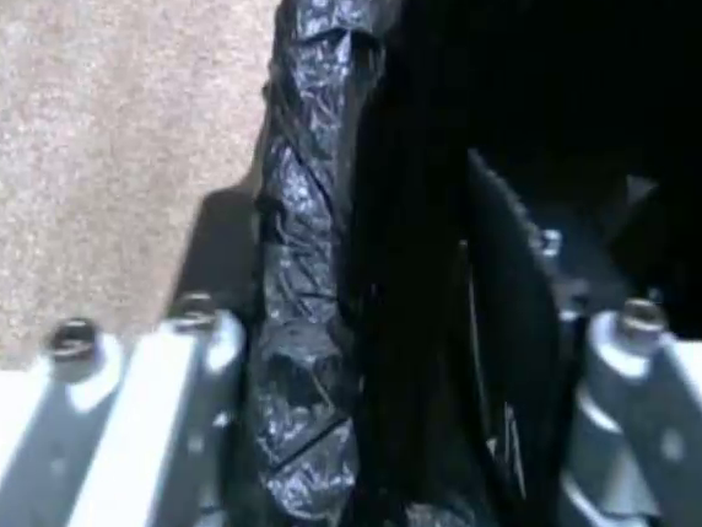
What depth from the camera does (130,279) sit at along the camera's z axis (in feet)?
1.099

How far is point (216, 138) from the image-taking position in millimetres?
360

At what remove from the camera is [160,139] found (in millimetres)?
353

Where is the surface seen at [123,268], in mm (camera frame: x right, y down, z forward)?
(-129, 2, 336)

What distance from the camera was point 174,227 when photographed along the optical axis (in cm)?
34.6

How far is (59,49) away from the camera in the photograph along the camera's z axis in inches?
13.98

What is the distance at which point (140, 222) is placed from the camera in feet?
1.123

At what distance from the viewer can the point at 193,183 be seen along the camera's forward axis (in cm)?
35.3

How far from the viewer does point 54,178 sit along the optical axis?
34.3 cm

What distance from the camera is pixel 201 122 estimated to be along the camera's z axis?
0.359 meters

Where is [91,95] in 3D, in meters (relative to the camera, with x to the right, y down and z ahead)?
(-0.158, -0.077, 0.353)

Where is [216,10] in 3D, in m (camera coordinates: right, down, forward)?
(-0.086, -0.122, 0.373)
